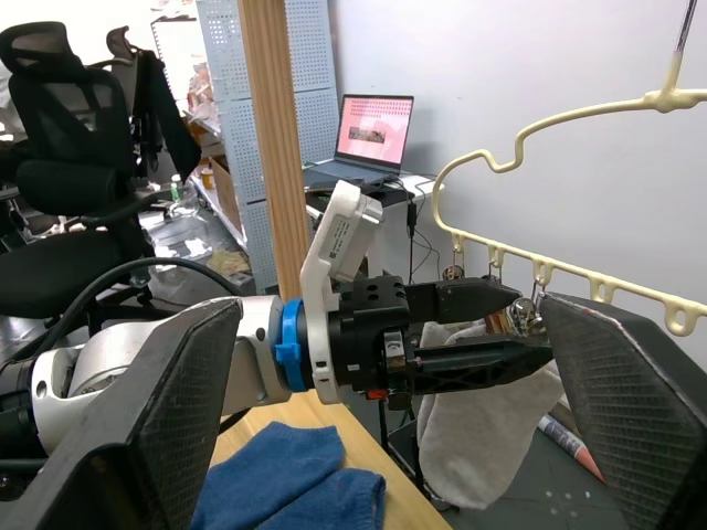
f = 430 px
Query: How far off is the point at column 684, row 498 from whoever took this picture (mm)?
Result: Approximately 63mm.
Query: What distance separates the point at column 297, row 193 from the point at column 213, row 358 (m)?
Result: Approximately 0.449m.
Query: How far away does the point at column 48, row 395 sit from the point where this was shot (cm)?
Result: Approximately 20.8cm.
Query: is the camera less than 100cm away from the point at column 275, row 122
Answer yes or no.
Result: Yes.
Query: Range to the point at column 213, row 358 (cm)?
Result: Approximately 9.0cm.
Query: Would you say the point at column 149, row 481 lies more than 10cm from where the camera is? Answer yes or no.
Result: No.
